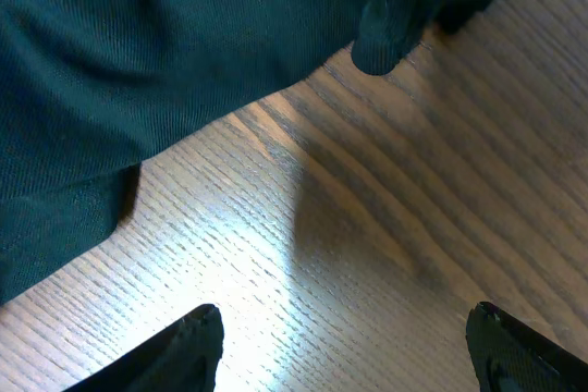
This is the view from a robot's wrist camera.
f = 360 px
How far left or right should I steer the arm to line up with the dark garment near (122, 71)?
Answer:
Left: 7.6 cm
How far from the camera would you say the dark garment near (122, 71) is?
Answer:
11.9 cm
